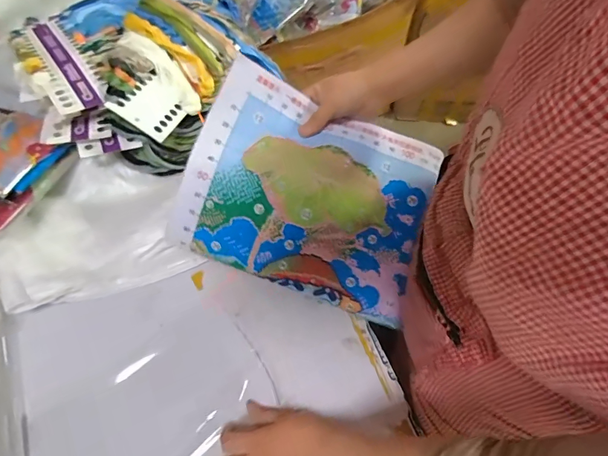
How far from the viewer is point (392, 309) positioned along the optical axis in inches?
20.36

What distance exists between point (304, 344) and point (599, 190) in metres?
0.421

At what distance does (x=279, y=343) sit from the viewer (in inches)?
20.93

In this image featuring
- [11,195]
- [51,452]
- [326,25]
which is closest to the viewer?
[51,452]

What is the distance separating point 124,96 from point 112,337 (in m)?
0.327

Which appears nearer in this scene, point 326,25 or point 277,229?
point 277,229

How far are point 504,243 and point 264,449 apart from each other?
35.6cm

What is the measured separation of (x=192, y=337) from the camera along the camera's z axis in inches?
21.63

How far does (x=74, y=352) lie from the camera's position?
52.4 centimetres

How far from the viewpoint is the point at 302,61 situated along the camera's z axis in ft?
3.947

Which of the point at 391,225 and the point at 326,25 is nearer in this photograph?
the point at 391,225

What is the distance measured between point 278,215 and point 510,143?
0.330 meters

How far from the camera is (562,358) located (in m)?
0.209

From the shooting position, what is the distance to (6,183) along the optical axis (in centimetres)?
52.4

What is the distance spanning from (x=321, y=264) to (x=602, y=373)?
0.343m

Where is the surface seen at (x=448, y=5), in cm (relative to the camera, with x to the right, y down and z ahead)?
(49.6, -76.4, 136.6)

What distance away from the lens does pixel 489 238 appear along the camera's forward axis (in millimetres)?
214

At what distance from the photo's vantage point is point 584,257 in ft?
0.588

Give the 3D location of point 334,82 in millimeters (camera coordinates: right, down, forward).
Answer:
(38, -182, 498)

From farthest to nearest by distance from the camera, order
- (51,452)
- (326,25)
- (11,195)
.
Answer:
1. (326,25)
2. (11,195)
3. (51,452)

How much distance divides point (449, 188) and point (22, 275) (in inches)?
21.69

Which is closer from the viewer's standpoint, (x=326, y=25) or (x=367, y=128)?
(x=367, y=128)

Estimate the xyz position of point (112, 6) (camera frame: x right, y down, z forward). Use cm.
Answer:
(-32.0, -37.0, 66.5)
